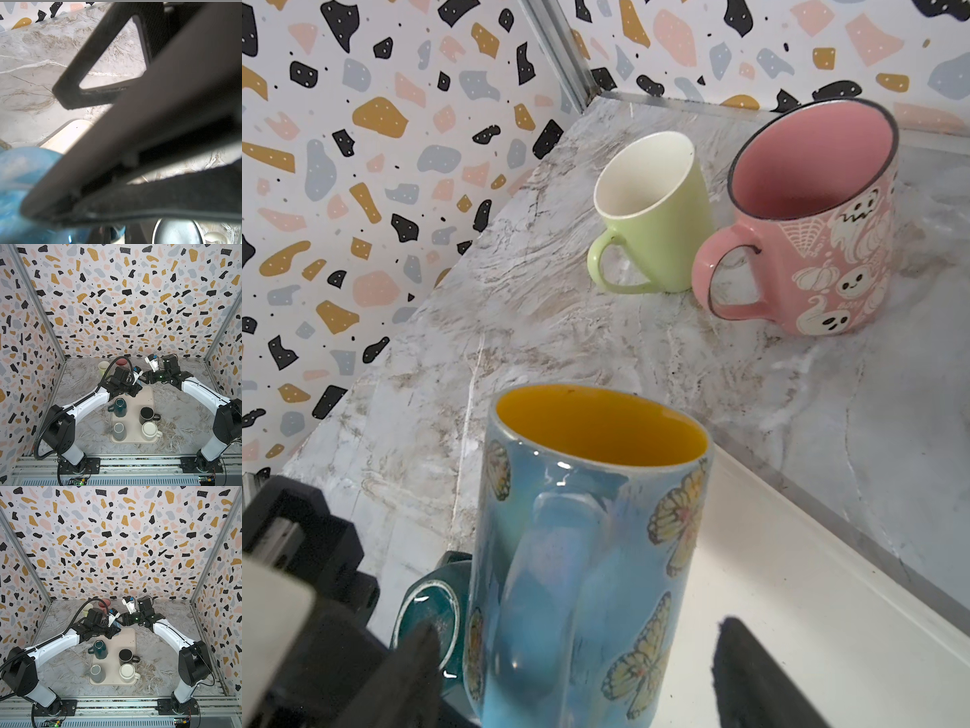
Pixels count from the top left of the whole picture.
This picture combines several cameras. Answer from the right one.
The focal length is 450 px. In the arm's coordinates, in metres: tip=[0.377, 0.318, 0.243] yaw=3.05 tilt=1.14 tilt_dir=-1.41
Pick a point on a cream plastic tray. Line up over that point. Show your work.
Cream plastic tray: at (851, 648)
Going straight down, the gripper lands at: (761, 692)
Offset right in the image ≈ 0.051 m
Offset up in the image ≈ 0.017 m
Image right, in the arm's axes = (cos(yaw), sin(yaw)) = (cos(3.05), sin(3.05)) = (-0.996, 0.091)
Image up, in the arm's axes = (-sin(yaw), cos(yaw)) = (-0.091, -0.996)
Move = offset right * image right + offset up * image up = 0.051 * (-0.996, 0.091) + 0.017 * (-0.091, -0.996) = (-0.052, -0.012) m
Goal = tip + move = (0.377, 0.318) + (-0.052, -0.012) = (0.325, 0.306) m
Distance to move = sqrt((-0.052)^2 + (-0.012)^2) = 0.053 m
Already lined up (within 0.02 m)? 0.053 >= 0.02, so no
